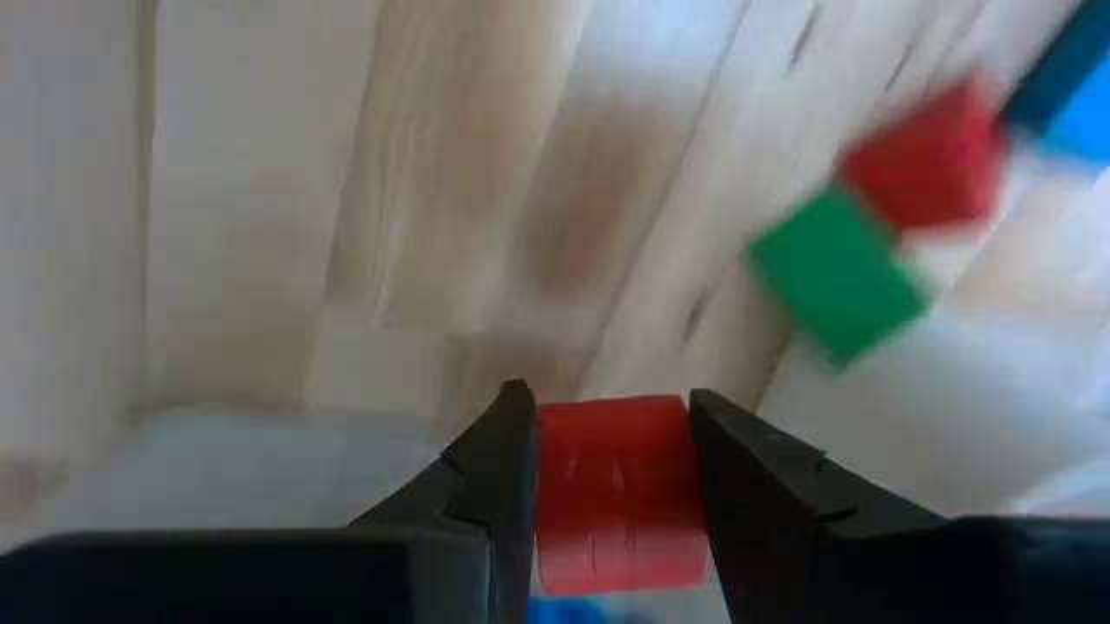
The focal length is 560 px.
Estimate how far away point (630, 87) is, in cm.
13.5
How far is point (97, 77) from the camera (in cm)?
12.3
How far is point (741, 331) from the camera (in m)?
0.170
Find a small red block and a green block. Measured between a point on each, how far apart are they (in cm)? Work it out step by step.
Small red block: at (621, 543), depth ≈ 8.8 cm
Green block: at (838, 279), depth ≈ 14.5 cm
Difference in the image plane ≈ 7.7 cm
Depth difference = 14.5 - 8.8 = 5.7 cm
Distance = √(difference in the image plane² + depth difference²) = √(7.7² + 5.7²) = 9.6 cm
